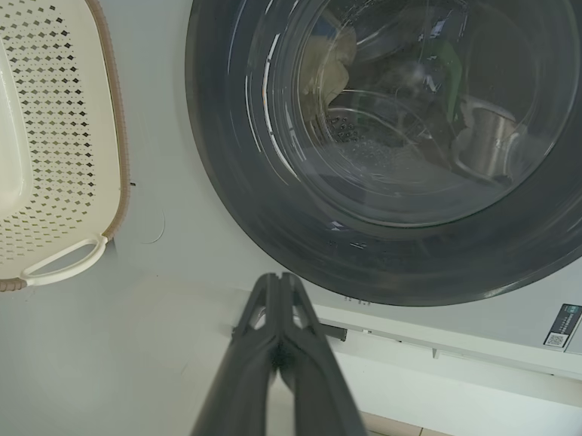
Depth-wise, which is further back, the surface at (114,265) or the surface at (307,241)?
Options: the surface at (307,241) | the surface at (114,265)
the surface at (114,265)
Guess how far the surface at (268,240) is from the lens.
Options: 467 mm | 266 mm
467 mm
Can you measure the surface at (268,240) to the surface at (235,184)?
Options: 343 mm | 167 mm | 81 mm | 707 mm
81 mm
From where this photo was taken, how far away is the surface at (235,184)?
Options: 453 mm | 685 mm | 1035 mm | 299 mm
453 mm
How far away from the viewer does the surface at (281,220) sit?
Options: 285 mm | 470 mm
470 mm
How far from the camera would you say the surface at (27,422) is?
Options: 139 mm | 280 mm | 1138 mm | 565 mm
565 mm
